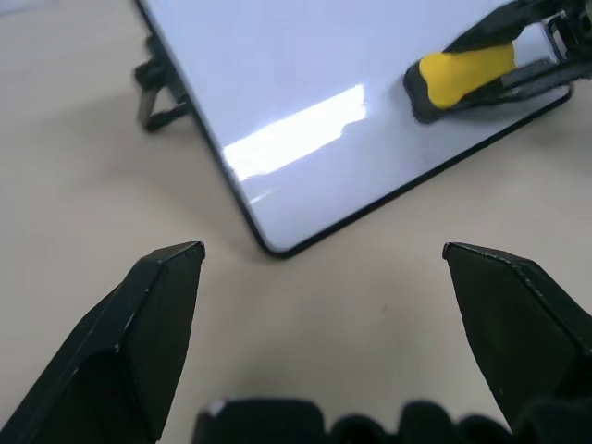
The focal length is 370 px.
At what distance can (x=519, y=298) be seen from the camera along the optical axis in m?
0.07

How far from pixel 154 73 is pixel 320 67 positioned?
0.285 ft

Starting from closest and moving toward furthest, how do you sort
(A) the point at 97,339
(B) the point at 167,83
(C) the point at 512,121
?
1. (A) the point at 97,339
2. (B) the point at 167,83
3. (C) the point at 512,121

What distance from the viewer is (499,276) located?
0.255ft

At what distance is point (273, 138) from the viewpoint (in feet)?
0.61

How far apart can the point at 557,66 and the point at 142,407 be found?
0.817ft

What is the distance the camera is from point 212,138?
0.586 ft

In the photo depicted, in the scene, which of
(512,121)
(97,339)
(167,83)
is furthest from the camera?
(512,121)

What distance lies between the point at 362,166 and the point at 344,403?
0.12 meters

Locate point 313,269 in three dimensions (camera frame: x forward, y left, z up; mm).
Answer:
(182, -8, -23)

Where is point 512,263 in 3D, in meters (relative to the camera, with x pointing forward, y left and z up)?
(0.075, -0.045, -0.008)

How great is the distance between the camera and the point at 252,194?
0.18 meters

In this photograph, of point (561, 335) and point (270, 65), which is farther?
point (270, 65)

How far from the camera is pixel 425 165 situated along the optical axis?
21.4 centimetres

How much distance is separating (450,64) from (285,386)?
0.612ft

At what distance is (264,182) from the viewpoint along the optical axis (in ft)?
0.60

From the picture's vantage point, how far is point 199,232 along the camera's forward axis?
0.20m

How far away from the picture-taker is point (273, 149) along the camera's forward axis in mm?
186

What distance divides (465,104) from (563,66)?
0.05 metres

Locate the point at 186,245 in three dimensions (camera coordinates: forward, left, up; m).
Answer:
(0.093, 0.028, -0.006)

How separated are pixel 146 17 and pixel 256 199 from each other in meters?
0.10

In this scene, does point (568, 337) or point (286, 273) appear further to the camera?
point (286, 273)
